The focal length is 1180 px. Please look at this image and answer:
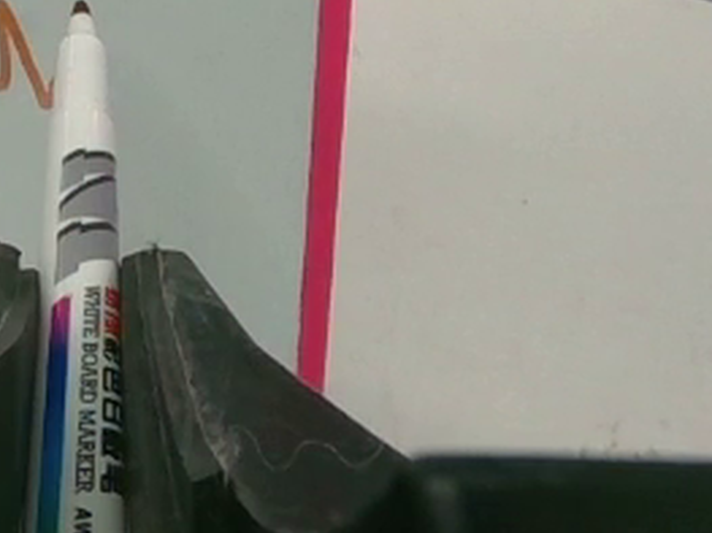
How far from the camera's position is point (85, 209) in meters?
0.14

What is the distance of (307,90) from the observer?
0.756 ft

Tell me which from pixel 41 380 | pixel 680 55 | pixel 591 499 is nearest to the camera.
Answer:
pixel 591 499

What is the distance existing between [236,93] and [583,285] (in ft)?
0.84

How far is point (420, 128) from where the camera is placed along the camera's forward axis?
18.88 inches

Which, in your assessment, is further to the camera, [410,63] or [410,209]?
[410,63]

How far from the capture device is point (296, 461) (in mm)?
81

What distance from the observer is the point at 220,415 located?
0.09 meters

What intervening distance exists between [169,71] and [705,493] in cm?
19.4

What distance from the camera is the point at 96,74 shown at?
17.6 centimetres

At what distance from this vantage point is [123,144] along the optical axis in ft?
0.73

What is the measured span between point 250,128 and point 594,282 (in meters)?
0.25

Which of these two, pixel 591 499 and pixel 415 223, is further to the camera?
pixel 415 223

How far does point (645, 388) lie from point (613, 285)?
4.1 centimetres

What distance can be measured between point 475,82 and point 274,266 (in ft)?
0.90

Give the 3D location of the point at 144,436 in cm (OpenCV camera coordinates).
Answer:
(-2.0, 1.6, 10.9)

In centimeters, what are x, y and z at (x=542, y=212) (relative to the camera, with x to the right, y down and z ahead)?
(6.8, -2.2, 47.2)

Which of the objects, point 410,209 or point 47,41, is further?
point 410,209

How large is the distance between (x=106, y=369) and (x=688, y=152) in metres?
0.42

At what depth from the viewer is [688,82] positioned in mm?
529

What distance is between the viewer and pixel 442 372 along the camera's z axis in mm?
422

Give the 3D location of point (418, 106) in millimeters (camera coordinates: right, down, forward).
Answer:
(24, -65, 485)

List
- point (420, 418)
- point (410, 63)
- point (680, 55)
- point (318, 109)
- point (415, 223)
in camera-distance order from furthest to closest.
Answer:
point (680, 55) → point (410, 63) → point (415, 223) → point (420, 418) → point (318, 109)
